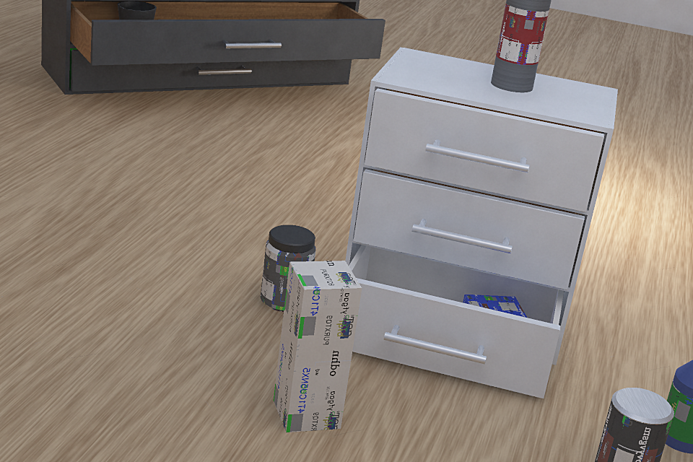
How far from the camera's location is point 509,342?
146.0 cm

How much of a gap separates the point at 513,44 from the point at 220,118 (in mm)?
978

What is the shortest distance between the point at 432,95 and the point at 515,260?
10.14 inches

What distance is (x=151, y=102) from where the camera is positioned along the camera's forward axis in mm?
2380

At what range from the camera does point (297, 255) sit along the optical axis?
62.14 inches

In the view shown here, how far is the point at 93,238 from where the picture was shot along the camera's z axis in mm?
1757

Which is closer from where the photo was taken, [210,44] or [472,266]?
[472,266]

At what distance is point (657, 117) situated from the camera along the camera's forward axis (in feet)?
9.063

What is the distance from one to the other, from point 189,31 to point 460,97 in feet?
3.123

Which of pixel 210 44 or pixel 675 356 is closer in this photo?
pixel 675 356

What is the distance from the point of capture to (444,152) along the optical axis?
57.07 inches

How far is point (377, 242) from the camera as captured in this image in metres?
1.564

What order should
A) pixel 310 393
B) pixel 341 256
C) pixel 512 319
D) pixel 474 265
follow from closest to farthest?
pixel 310 393
pixel 512 319
pixel 474 265
pixel 341 256

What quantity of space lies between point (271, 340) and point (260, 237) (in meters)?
0.330

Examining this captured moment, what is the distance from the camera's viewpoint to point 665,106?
2.860 m

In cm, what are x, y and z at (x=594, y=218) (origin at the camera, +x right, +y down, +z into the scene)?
(47.7, -2.4, 210.3)

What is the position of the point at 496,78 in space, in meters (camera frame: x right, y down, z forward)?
(0.210, -0.214, 1.533)

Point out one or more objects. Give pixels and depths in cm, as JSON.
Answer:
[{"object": "box", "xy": [316, 345], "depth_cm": 130.3}]
